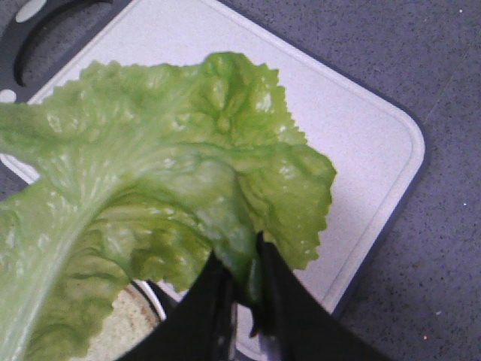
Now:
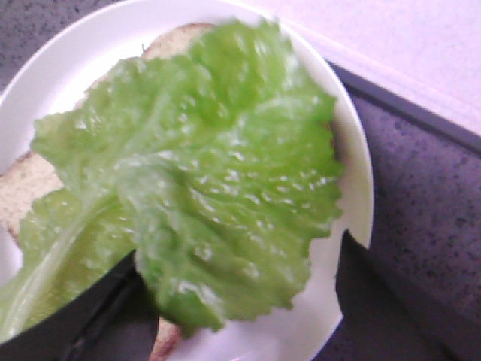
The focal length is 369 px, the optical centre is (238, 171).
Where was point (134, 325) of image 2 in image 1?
on the gripper
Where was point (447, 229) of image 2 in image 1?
out of view
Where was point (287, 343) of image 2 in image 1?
out of view
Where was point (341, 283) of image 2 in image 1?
on the gripper
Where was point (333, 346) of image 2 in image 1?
out of view
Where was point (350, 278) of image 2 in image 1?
on the gripper
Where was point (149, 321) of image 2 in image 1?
on the gripper
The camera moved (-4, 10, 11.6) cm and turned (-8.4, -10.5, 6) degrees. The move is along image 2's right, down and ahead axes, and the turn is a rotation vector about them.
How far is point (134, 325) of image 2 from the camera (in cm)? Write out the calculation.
In image 1: it moves with the camera, so can't triangulate
Estimated depth ≈ 9.6 cm
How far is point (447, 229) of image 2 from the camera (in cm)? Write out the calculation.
In image 1: out of view, so can't triangulate
Estimated depth ≈ 15.4 cm
